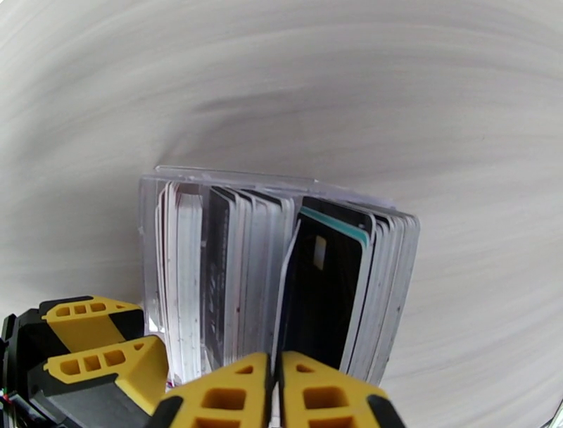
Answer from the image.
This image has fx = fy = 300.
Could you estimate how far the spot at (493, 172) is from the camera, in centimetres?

14.3 centimetres

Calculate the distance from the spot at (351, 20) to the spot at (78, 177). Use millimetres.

199 millimetres

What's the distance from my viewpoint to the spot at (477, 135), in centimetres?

14.1 centimetres

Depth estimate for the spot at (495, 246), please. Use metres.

0.150 metres

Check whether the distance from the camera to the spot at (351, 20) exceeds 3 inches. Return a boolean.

true

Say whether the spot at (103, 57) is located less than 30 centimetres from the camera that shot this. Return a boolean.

true

